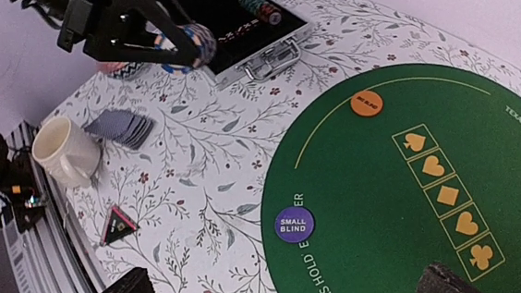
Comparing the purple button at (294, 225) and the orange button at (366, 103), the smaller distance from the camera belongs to the purple button.
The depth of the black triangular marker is thirty-nine centimetres.
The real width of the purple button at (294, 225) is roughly five centimetres.
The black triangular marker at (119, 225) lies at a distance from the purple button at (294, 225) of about twenty-five centimetres.
